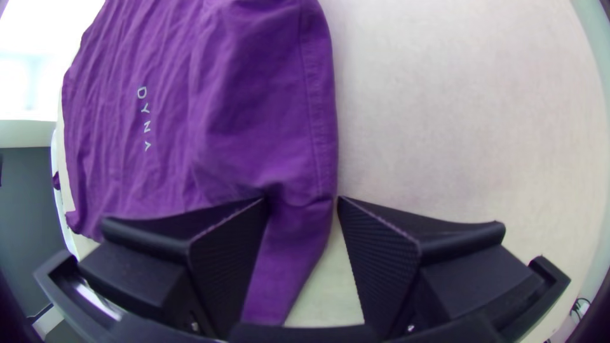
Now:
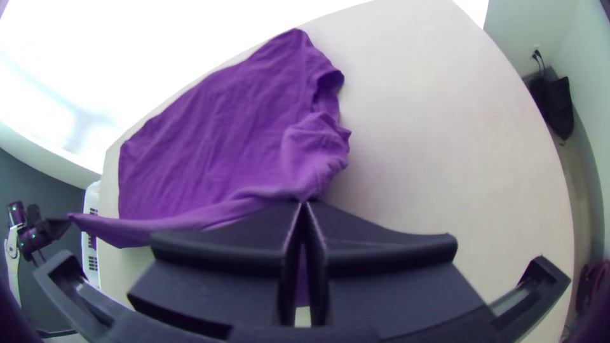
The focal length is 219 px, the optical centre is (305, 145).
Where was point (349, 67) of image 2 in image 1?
out of view
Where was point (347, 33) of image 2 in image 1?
out of view
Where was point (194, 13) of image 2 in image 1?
out of view
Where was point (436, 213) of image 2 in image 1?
[457, 51]
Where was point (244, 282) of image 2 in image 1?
on the gripper
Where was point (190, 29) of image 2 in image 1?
out of view
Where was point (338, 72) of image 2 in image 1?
out of view
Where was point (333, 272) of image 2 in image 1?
on the gripper
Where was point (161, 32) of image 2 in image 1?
out of view
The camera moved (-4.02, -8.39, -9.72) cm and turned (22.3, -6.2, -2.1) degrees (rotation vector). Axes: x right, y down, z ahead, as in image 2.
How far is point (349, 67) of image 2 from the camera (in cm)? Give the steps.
Match in image 1: out of view, so can't triangulate
Depth by eye ≈ 30.3 cm
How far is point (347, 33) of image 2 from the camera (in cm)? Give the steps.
Match in image 1: out of view, so can't triangulate
Depth by eye ≈ 33.1 cm
